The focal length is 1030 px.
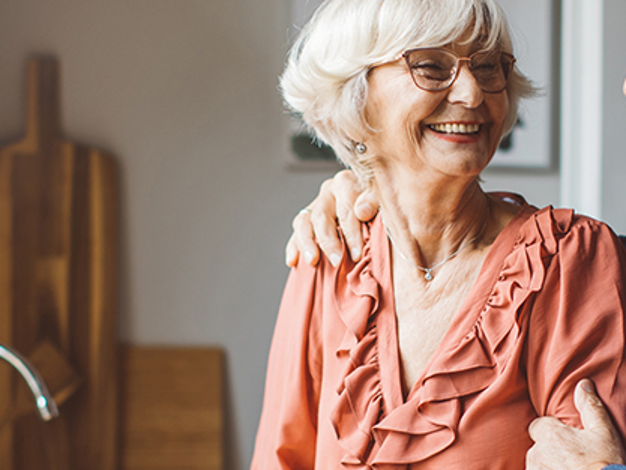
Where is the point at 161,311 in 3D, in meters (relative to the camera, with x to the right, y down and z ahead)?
(-0.31, 0.16, 2.13)

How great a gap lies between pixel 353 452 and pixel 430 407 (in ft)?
0.33

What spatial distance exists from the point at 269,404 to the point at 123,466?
89 cm

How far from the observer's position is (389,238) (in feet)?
4.02

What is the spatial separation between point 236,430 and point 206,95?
688 millimetres

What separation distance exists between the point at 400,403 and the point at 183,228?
42.8 inches

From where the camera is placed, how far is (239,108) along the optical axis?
2.12m

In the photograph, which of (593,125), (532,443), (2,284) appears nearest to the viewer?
(532,443)

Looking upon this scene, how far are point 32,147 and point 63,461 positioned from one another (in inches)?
24.5

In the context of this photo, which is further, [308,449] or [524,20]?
[524,20]

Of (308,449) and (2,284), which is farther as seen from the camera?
(2,284)

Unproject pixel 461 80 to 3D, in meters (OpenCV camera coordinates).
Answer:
(0.16, -0.17, 1.11)

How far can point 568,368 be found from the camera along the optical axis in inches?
42.1

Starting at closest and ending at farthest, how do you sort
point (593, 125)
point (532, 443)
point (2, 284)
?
point (532, 443)
point (593, 125)
point (2, 284)

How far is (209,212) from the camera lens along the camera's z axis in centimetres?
212

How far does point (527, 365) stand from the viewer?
108 cm

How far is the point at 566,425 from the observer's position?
1.04m

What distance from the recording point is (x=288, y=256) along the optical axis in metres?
1.30

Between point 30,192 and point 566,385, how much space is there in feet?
4.31

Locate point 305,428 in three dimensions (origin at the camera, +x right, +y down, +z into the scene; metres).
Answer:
(-0.01, 0.24, 1.25)

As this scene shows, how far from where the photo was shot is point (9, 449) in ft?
6.68

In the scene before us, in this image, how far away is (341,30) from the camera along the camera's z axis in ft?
3.79

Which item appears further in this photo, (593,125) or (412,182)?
(593,125)
